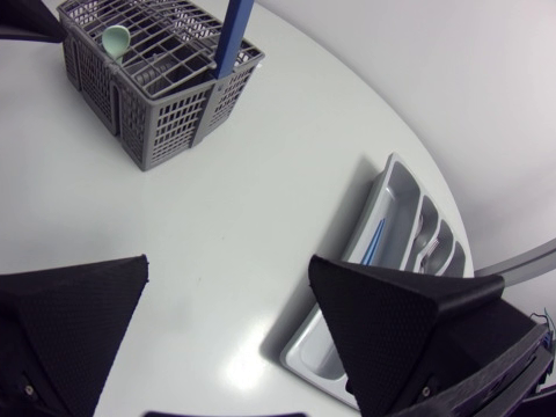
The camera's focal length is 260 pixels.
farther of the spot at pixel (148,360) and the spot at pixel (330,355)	The spot at pixel (330,355)
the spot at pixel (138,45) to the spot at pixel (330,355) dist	385 mm
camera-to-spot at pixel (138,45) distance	167 mm
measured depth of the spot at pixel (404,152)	551 mm
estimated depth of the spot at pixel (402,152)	544 mm
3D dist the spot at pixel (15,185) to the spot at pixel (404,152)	696 mm
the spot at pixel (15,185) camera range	178 mm
